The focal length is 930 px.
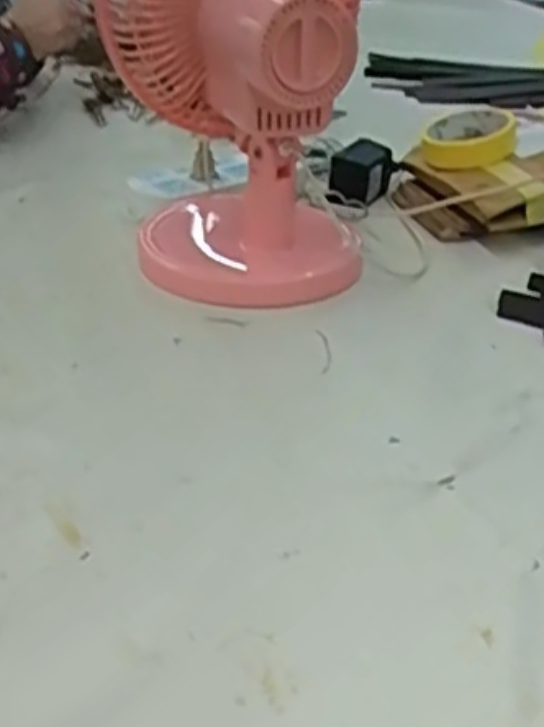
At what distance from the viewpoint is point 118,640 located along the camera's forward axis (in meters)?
0.42

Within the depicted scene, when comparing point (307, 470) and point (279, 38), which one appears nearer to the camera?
point (307, 470)

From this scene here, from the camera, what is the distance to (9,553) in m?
0.48

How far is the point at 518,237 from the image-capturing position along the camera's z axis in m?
0.88

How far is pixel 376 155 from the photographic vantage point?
0.97 m

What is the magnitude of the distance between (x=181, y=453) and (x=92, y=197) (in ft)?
1.58

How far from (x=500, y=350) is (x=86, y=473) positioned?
0.33 meters

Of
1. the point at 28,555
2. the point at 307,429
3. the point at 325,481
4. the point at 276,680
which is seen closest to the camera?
the point at 276,680

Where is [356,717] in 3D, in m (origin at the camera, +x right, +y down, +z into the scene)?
(0.037, 0.155, 0.396)

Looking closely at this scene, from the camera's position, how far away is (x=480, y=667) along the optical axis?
0.42m

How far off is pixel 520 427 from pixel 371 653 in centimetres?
23.3

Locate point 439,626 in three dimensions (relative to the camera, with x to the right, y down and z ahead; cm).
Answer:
(8.3, 12.9, 44.7)

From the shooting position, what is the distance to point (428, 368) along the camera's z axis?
0.67 meters

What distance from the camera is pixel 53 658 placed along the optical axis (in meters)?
0.41

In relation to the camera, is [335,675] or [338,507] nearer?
[335,675]

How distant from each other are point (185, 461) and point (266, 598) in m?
0.12

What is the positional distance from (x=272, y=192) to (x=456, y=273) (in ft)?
0.59

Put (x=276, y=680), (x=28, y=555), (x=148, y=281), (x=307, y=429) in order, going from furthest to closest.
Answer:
1. (x=148, y=281)
2. (x=307, y=429)
3. (x=28, y=555)
4. (x=276, y=680)

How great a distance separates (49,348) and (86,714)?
12.41 inches

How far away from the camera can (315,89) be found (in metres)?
0.69

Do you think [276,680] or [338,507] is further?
[338,507]

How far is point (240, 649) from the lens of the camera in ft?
1.40

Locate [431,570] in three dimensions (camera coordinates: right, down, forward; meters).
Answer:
(0.084, 0.109, 0.480)
